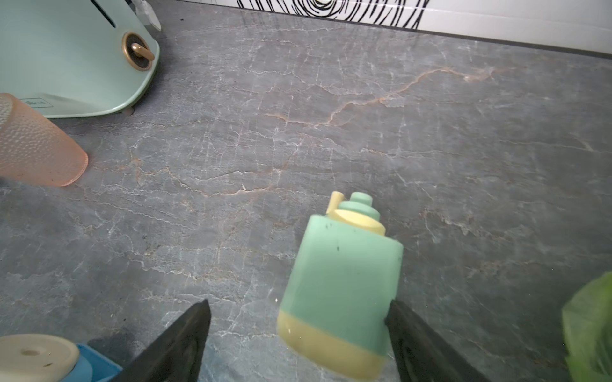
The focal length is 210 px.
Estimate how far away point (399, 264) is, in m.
0.108
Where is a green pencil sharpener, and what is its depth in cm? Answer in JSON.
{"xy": [341, 285], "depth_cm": 10.3}
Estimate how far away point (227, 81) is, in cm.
29.3
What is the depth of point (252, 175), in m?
0.230
